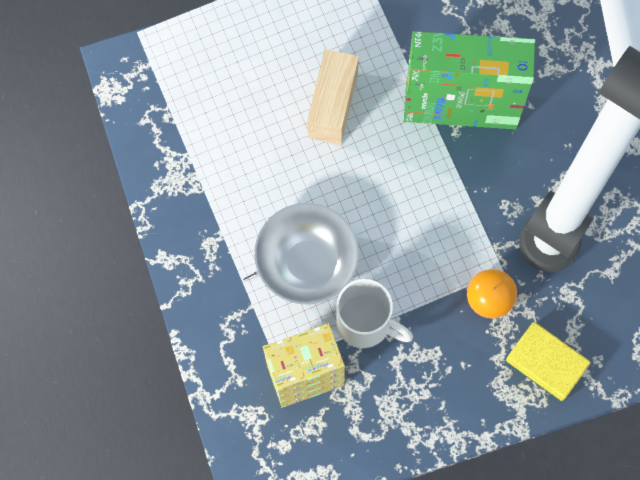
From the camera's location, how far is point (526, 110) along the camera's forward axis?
7.842ft

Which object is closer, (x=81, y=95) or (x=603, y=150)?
(x=603, y=150)

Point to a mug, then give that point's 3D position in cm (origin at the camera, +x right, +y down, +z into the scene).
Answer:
(367, 315), at (6.6, 10.5, 231.5)

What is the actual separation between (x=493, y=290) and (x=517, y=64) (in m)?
0.31

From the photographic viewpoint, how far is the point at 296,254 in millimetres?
2337

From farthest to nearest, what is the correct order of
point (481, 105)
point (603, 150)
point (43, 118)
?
point (43, 118), point (481, 105), point (603, 150)

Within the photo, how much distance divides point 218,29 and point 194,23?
0.04m

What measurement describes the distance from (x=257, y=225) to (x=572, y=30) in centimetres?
54.2

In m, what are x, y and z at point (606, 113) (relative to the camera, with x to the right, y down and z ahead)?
(0.333, -0.147, 1.931)

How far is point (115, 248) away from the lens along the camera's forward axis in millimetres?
3018

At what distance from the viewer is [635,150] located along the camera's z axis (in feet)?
7.79

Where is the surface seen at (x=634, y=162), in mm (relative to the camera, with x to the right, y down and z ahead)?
(449, -111, 2370)

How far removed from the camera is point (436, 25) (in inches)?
95.39

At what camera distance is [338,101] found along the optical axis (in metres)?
2.31

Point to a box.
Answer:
(468,79)

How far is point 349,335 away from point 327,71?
37.4 cm

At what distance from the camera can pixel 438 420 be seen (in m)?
2.28

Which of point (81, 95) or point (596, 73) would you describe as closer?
point (596, 73)

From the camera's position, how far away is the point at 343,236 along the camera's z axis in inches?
91.34
